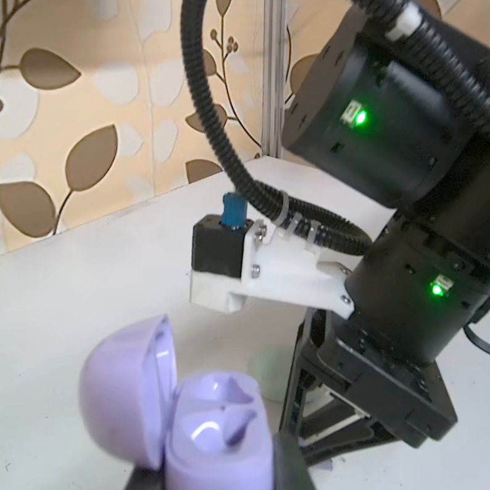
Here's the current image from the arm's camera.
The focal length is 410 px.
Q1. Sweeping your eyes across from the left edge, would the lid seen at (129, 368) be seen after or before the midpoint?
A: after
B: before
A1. B

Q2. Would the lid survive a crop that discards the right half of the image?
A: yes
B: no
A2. A

